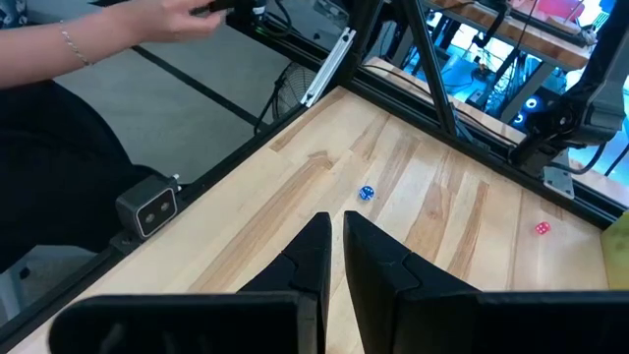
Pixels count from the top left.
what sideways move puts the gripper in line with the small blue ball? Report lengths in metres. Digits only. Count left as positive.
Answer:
-0.060
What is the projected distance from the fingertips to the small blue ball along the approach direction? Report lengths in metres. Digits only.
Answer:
0.302
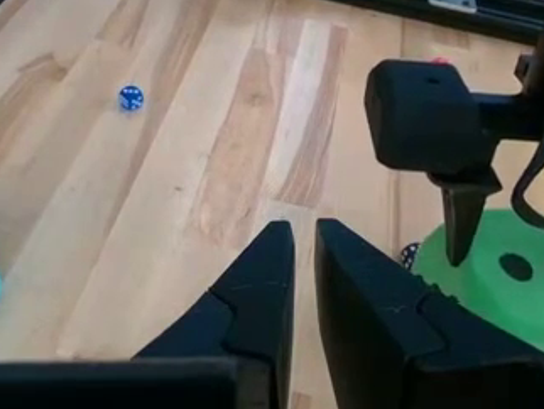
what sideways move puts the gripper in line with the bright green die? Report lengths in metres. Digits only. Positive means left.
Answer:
-0.123
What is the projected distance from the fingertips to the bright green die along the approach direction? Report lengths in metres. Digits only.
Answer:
0.141
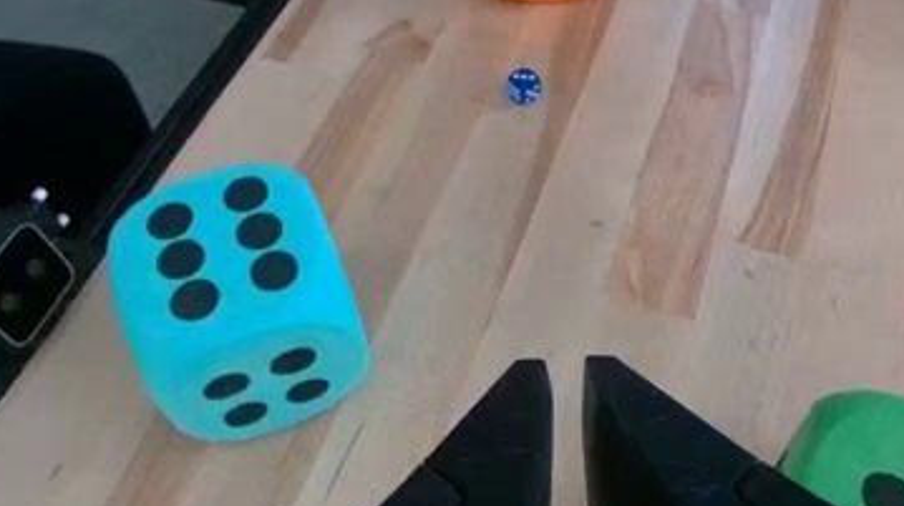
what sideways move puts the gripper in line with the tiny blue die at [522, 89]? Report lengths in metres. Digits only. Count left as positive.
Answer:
0.001
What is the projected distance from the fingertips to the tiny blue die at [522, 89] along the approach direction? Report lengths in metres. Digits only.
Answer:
0.348
